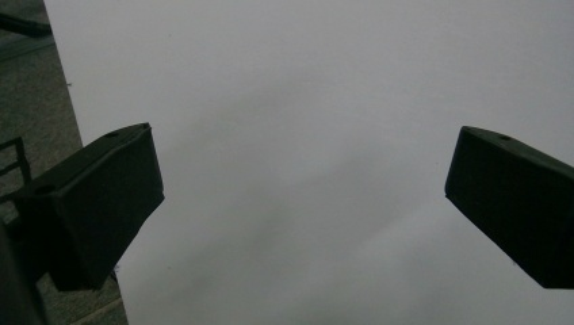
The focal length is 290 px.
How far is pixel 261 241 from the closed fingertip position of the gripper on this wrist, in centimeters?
6.1

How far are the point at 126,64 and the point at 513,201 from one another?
0.212 m

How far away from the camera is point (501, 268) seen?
143mm

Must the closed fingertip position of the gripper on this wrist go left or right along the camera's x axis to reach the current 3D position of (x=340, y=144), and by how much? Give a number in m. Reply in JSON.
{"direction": "right", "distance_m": 0.026}

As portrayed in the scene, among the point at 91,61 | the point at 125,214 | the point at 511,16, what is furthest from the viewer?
the point at 511,16

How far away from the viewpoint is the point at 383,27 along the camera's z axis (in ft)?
0.687

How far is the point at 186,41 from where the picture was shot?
200mm

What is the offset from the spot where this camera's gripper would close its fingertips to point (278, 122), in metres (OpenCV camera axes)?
(-0.010, -0.019, 0.067)

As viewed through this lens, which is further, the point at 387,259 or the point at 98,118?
the point at 98,118

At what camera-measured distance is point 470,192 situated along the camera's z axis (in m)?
0.082

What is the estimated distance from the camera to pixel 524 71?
195 mm

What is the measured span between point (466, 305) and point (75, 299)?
94.1cm

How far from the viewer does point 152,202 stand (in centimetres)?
8.3

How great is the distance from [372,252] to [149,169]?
111mm

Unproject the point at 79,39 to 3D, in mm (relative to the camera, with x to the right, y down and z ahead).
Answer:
(-141, -83, 197)

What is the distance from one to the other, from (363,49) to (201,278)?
0.567 ft

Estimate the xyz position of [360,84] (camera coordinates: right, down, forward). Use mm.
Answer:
(47, -50, 187)

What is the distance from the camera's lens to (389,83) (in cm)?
18.9

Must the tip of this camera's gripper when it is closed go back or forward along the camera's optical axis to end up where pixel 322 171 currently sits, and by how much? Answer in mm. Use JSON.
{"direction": "forward", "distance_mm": 55}

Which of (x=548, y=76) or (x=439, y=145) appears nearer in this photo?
(x=439, y=145)

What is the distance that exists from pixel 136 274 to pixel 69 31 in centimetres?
17.4

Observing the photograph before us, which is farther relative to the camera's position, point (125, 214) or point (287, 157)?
point (287, 157)

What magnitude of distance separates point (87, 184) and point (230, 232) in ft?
0.308

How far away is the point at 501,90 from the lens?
0.189m

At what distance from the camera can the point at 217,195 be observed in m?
0.155

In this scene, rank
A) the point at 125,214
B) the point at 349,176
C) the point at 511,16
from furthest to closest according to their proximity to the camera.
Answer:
the point at 511,16, the point at 349,176, the point at 125,214

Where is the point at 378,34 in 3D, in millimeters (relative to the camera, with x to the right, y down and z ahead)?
(64, -90, 206)
